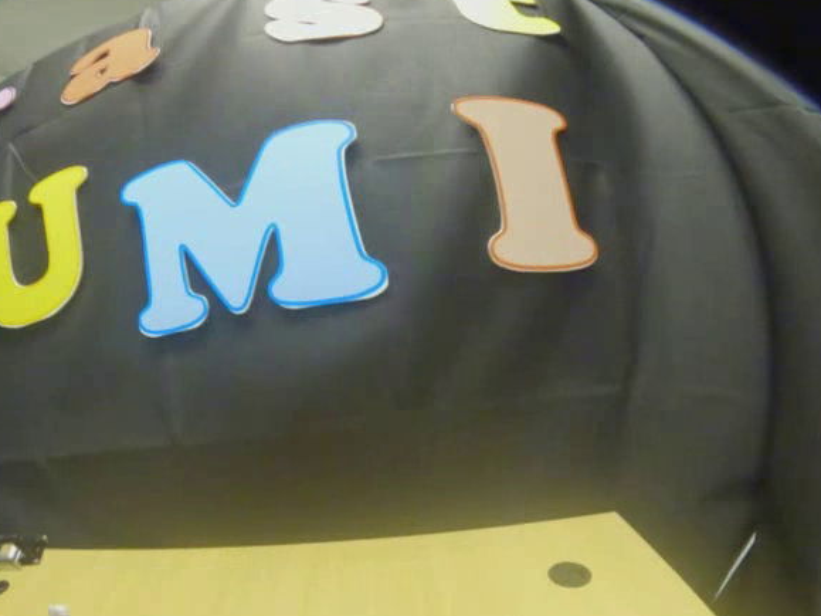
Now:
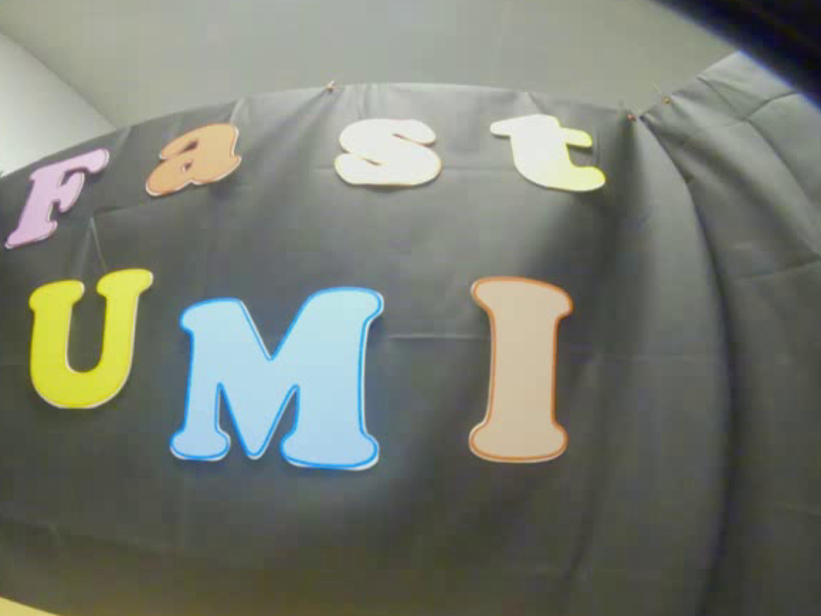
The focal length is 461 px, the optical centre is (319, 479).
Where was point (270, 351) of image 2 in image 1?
[232, 198]
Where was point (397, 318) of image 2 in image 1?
[374, 143]
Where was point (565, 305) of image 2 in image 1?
[557, 121]
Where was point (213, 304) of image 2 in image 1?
[156, 171]
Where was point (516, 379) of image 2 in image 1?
[526, 187]
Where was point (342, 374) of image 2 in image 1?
[324, 202]
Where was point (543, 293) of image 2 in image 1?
[531, 110]
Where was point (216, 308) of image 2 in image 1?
[160, 174]
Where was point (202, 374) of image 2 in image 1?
[158, 241]
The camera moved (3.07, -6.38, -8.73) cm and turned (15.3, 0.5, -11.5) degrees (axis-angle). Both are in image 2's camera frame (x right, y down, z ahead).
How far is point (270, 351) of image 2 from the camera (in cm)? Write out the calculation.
In image 1: (232, 198)
Lens distortion: too large to triangulate
Depth ≈ 68.7 cm
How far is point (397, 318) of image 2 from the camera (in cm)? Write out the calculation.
In image 1: (374, 143)
Lens distortion: too large to triangulate
Depth ≈ 62.9 cm
